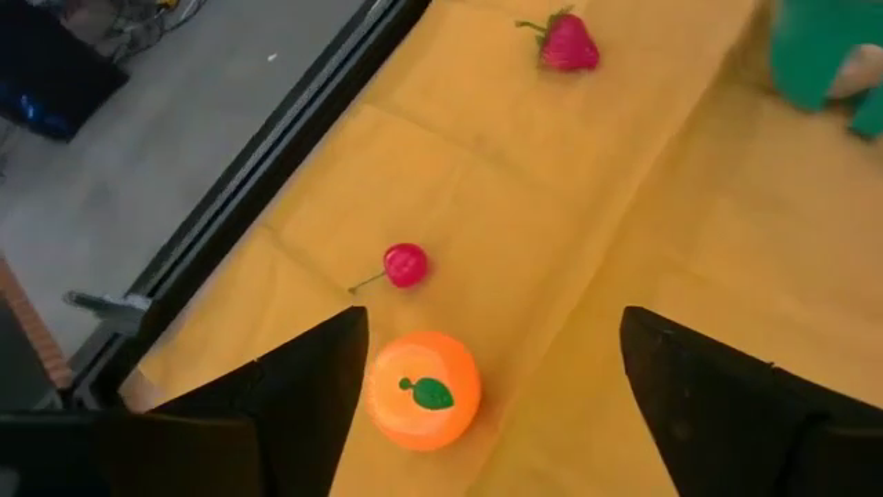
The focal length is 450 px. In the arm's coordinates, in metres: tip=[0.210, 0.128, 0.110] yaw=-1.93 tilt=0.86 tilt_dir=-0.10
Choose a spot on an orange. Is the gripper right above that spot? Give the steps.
Orange: pixel (424, 384)
Spot straight below the gripper: (541, 404)
Offset right in the picture ≈ -0.044 m
Offset up in the picture ≈ 0.005 m
Picture right, in the arm's axes = (cos(yaw), sin(yaw)) = (cos(-1.93), sin(-1.93)) = (-0.352, -0.936)
Picture up, in the arm's axes = (-sin(yaw), cos(yaw)) = (0.936, -0.352)
Move = offset right * picture right + offset up * picture up = -0.044 * (-0.352, -0.936) + 0.005 * (0.936, -0.352) = (0.020, 0.039) m
New position = tip + move = (0.210, 0.128) + (0.020, 0.039) = (0.230, 0.167) m
Distance to move = sqrt(0.020^2 + 0.039^2) = 0.044 m
Lined up (within 0.02 m)? 0.044 >= 0.02, so no
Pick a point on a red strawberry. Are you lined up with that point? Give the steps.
Red strawberry: pixel (569, 49)
Spot straight below the gripper: (541, 404)
Offset right in the picture ≈ 0.040 m
Offset up in the picture ≈ 0.203 m
Picture right, in the arm's axes = (cos(yaw), sin(yaw)) = (cos(-1.93), sin(-1.93)) = (-0.352, -0.936)
Picture up, in the arm's axes = (-sin(yaw), cos(yaw)) = (0.936, -0.352)
Move = offset right * picture right + offset up * picture up = 0.040 * (-0.352, -0.936) + 0.203 * (0.936, -0.352) = (0.176, -0.109) m
New position = tip + move = (0.210, 0.128) + (0.176, -0.109) = (0.386, 0.019) m
Distance to move = sqrt(0.176^2 + (-0.109)^2) = 0.207 m
Lined up (within 0.02 m)? 0.207 >= 0.02, so no
